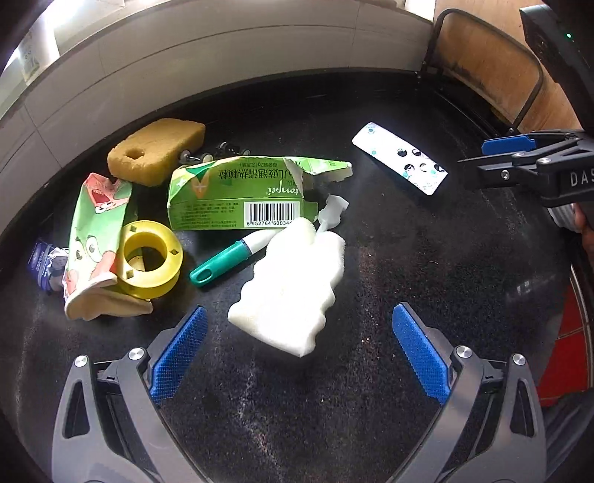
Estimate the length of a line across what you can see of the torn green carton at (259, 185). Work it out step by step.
Actual span ≈ 5.2 cm
Edges: (258, 156), (261, 227)
Span in the image = √((261 - 258)² + (227 - 156)²) = 71 px
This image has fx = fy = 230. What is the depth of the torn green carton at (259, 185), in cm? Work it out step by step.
Distance = focal length × actual span / span in the image = 230 × 5.2 / 71 = 16.8 cm
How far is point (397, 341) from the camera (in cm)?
14.6
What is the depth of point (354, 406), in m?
0.122
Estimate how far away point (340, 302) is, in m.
0.159
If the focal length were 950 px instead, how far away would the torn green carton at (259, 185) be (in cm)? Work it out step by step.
Distance = focal length × actual span / span in the image = 950 × 5.2 / 71 = 69.6 cm
